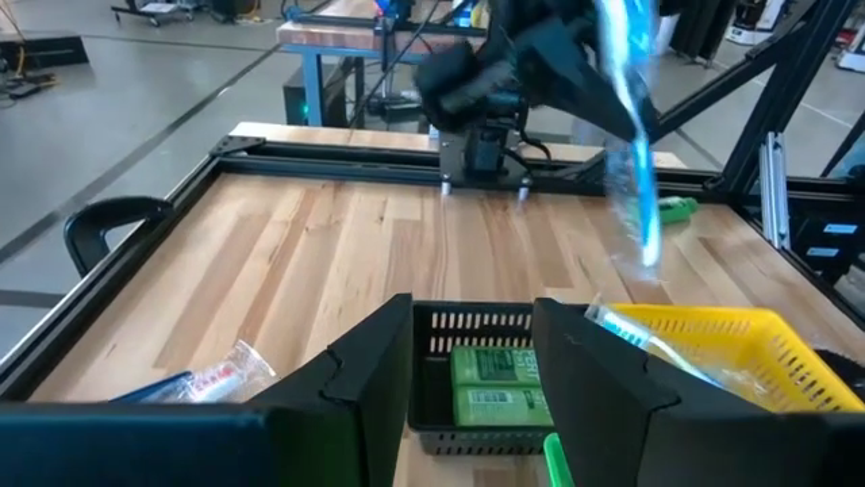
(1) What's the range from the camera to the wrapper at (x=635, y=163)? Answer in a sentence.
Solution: By my estimate, the wrapper at (x=635, y=163) is 227 millimetres from the camera.
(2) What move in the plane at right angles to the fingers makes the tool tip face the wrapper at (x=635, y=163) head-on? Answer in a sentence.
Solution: Aligning the claw with the wrapper at (x=635, y=163) in the gripper's frame takes 94 millimetres to the right and 19 millimetres up.
